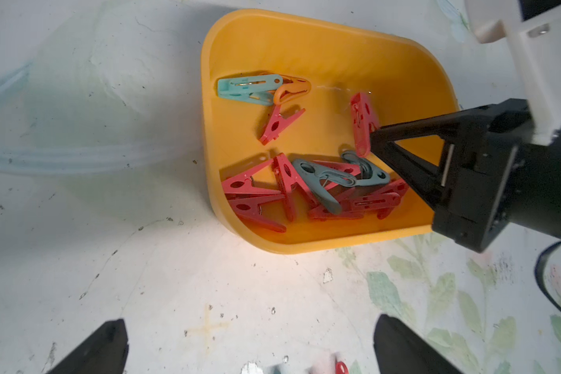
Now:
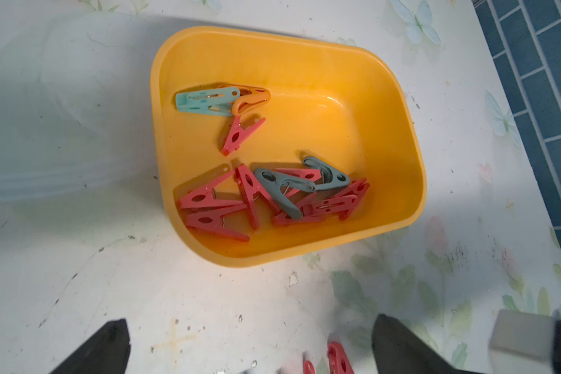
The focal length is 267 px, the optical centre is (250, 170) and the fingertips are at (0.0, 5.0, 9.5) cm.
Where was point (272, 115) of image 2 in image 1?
[311, 107]
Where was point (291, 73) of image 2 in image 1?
[333, 64]
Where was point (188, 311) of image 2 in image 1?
[221, 298]
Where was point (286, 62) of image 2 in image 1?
[330, 52]
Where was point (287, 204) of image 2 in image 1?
[326, 197]
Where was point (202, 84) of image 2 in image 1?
[243, 71]
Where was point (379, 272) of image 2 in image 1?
[417, 278]
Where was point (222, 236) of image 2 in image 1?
[258, 224]
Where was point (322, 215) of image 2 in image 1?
[360, 211]
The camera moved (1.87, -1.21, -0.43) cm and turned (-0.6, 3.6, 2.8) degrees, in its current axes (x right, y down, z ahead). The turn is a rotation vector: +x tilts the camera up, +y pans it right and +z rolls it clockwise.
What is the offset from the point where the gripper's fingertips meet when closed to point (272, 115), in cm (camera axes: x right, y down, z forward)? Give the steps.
Same point in image 1: (311, 107)
Lens distortion: small
Without the rotation = (311, 107) rotated by (0.6, -3.6, -2.8) degrees = (291, 102)
Disparity in x = 291 - 272 = 19 px
Pixels from centre = 291 - 250 = 41 px
Depth = (focal length * move right - pixels from centre * move ahead) / disparity = (267 * 1.87 - 41 * (-0.43)) / 19 = (499.29 - (-17.63)) / 19 = 516.92 / 19 = 27.2 cm
Right of the camera: about 2.2 cm
Down from the camera: about -5.3 cm
Offset = (right, down, depth) - fingertips = (2.2, -5.3, 27.2) - (0.0, 5.0, 9.5) = (2.2, -10.3, 17.7) cm
Is that point where the fingertips would close? no
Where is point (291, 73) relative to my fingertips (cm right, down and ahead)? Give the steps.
Same point in image 1: (333, 64)
Lens distortion: small
Without the rotation = (333, 64) rotated by (0.6, -3.6, -2.8) degrees = (310, 59)
Disparity in x = 310 - 291 = 19 px
Pixels from centre = 310 - 250 = 60 px
Depth = (focal length * move right - pixels from centre * move ahead) / disparity = (267 * 1.87 - 60 * (-0.43)) / 19 = (499.29 - (-25.8)) / 19 = 525.09 / 19 = 27.6 cm
Right of the camera: about 4.3 cm
Down from the camera: about -9.4 cm
Offset = (right, down, depth) - fingertips = (4.3, -9.4, 27.6) - (0.0, 5.0, 9.5) = (4.3, -14.4, 18.1) cm
Is that point where the fingertips would close? no
